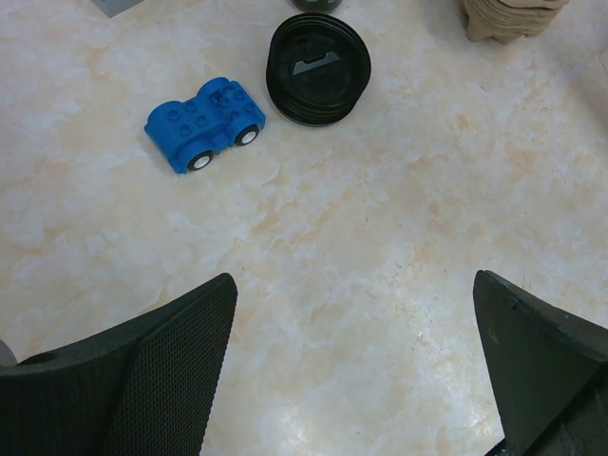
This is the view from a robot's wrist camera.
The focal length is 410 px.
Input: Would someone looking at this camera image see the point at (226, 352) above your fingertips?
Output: No.
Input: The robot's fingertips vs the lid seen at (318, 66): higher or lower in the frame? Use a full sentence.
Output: The robot's fingertips are lower in the frame.
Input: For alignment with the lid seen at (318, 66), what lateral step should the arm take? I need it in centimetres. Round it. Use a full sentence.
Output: To line the gripper up with the lid seen at (318, 66), it needs to move 3 cm to the left.
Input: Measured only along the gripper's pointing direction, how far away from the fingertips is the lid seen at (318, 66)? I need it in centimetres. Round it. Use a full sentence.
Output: Measured along the approach axis, the fingertips are short of the lid seen at (318, 66) by 28 cm.
